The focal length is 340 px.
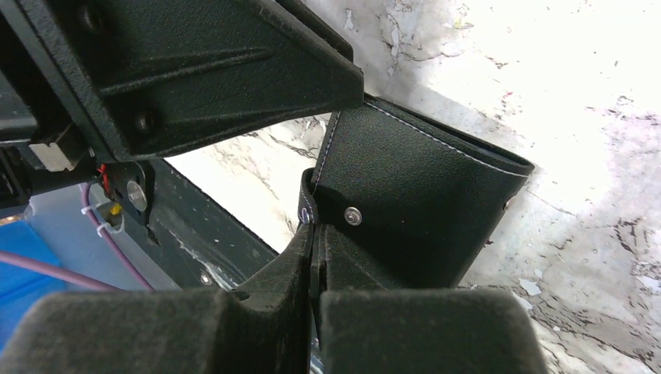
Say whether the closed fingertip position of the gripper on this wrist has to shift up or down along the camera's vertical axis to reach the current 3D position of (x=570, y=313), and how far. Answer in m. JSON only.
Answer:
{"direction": "down", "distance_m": 0.032}

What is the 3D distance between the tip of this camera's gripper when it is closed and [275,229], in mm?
81

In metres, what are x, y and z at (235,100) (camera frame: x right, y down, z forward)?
(-0.032, -0.029, 0.110)

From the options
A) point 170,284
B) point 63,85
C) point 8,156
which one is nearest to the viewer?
point 63,85

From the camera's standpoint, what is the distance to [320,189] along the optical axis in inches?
5.97

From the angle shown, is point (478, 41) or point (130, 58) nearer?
point (130, 58)

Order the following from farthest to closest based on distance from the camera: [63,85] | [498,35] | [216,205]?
[216,205]
[498,35]
[63,85]

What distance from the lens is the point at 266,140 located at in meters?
0.201

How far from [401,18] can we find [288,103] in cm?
6.2

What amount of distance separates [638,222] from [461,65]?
82mm

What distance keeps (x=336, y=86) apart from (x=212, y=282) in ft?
0.764

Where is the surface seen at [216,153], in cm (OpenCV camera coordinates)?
(-8.1, -2.5, 23.3)

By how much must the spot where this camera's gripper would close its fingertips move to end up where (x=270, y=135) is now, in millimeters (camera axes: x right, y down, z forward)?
(-30, -50, 49)

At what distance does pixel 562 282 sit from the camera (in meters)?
0.133

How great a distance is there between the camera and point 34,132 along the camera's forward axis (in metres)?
0.088

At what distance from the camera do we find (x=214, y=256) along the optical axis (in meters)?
0.278

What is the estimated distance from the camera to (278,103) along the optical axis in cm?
11.4

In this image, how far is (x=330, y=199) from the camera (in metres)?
0.150

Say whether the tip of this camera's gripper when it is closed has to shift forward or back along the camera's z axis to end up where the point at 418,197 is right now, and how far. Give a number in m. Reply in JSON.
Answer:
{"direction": "back", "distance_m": 0.018}

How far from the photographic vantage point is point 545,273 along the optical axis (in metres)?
0.136

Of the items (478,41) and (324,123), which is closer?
(478,41)

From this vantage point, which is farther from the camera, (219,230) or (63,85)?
(219,230)

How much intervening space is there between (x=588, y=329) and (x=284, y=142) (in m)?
0.165

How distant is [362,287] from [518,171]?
0.076m

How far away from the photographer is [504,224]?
0.139m

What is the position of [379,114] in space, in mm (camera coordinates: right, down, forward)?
(18, -29, 129)

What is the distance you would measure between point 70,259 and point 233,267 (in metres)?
0.444
